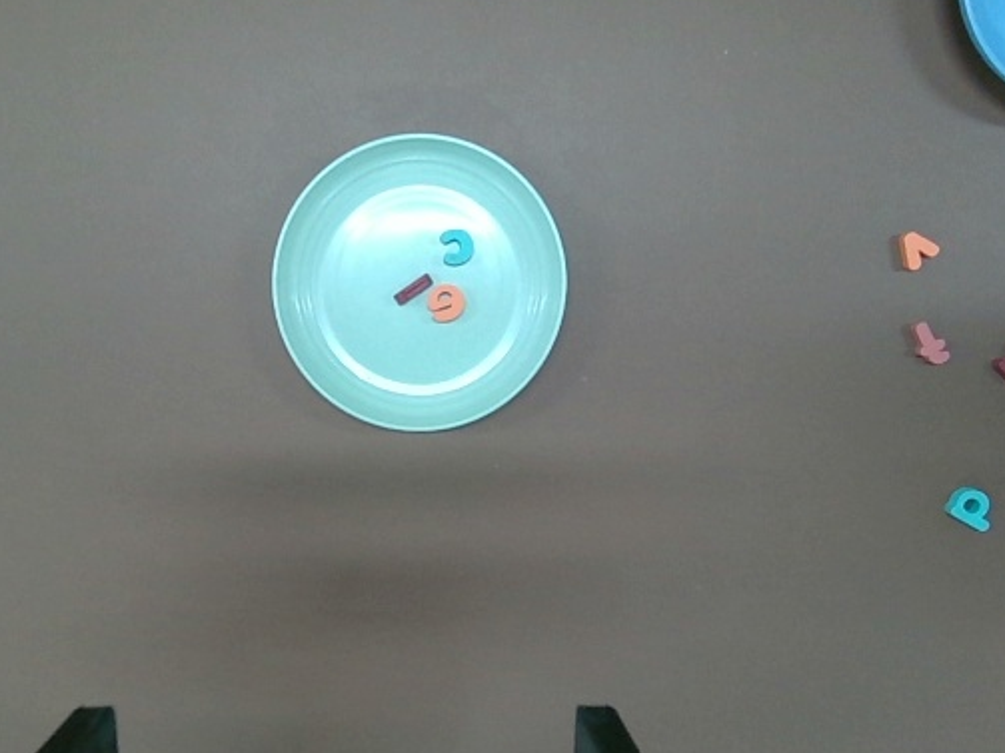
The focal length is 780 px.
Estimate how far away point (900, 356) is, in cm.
54.2
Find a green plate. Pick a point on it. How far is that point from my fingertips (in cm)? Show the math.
Where the fingertips would meet: at (349, 722), depth ~ 16.4 cm
Green plate: at (402, 370), depth ~ 54.7 cm
Ahead = object depth - fingertip depth = 54.7 - 16.4 = 38.3 cm
Right of the fingertips ~ 1.4 cm
Down from the fingertips ~ -10.4 cm
Distance = sqrt(ahead**2 + right**2 + down**2) = sqrt(38.3**2 + 1.4**2 + (-10.4)**2) = 39.7 cm
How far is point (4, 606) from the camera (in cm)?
59.6
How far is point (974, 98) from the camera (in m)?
0.510
